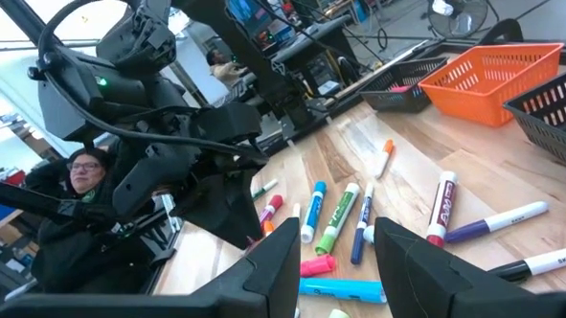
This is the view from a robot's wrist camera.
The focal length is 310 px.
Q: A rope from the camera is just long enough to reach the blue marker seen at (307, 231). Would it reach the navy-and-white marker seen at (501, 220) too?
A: yes
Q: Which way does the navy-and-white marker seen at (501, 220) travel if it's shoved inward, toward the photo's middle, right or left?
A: left
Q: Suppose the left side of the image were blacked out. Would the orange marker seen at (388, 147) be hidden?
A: no
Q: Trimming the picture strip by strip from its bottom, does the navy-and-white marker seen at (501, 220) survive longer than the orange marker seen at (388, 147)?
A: no
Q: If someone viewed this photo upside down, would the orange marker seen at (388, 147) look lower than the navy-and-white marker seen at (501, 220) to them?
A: yes
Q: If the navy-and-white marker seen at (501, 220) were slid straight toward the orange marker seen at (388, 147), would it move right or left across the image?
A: left
